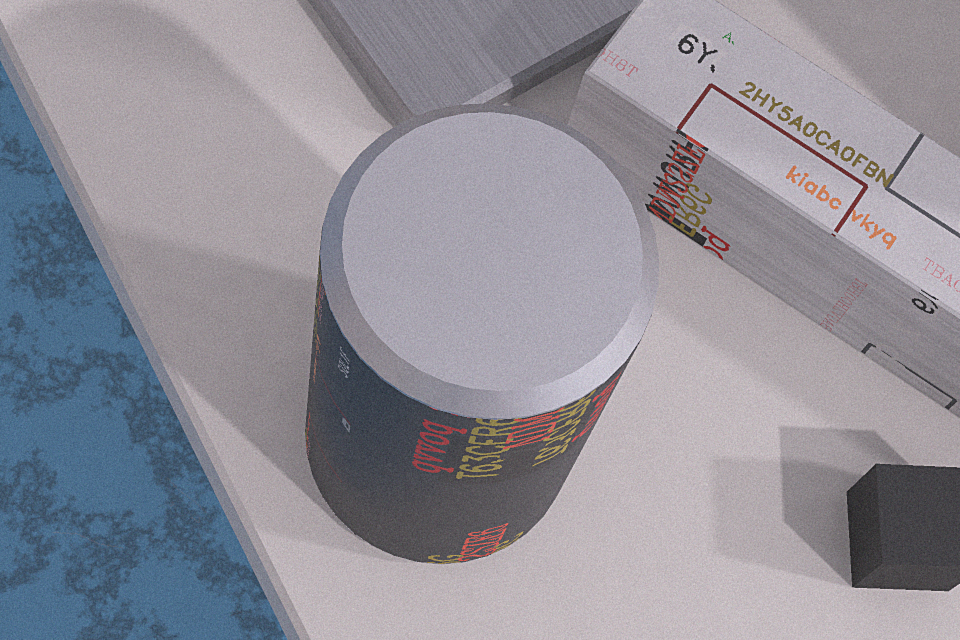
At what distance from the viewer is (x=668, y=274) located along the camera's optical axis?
502mm

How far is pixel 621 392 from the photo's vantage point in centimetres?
48.9

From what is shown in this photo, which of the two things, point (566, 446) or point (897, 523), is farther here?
point (897, 523)

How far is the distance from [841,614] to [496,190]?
6.58 inches

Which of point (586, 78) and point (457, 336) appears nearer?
point (457, 336)

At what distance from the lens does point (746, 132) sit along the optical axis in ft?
1.535

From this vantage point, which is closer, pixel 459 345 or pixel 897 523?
pixel 459 345

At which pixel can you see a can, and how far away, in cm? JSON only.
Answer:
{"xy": [470, 326], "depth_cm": 35.9}

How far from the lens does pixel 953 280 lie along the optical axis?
46.0 centimetres

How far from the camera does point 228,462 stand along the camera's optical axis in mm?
471

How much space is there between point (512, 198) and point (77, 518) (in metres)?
0.791

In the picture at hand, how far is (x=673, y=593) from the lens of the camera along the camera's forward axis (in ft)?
1.545

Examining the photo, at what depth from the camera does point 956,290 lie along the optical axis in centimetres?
45.9

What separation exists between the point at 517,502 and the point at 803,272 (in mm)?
110

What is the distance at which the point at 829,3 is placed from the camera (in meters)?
0.538

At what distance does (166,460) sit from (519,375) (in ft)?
2.620

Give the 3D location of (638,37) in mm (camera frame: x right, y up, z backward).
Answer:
(39, 70, -474)

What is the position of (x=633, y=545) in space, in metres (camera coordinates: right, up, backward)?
(0.038, -0.056, -0.474)
